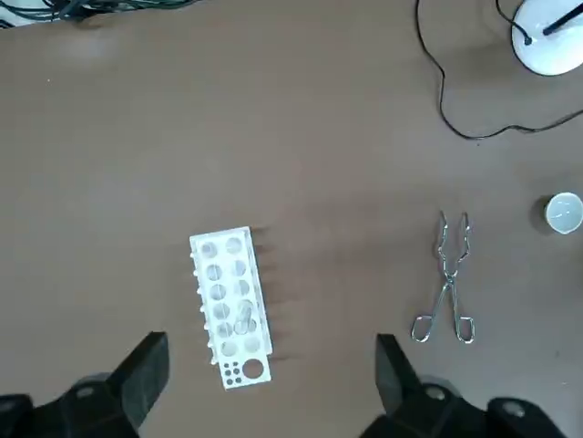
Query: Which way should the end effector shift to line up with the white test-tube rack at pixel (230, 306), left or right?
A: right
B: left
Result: B
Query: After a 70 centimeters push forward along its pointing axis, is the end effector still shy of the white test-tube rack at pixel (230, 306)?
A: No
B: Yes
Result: A
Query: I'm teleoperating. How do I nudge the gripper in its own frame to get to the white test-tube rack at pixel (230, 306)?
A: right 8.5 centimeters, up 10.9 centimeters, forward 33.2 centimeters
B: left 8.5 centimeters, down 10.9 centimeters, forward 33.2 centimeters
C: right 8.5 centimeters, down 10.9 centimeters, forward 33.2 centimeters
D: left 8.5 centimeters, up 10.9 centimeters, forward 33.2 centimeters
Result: B
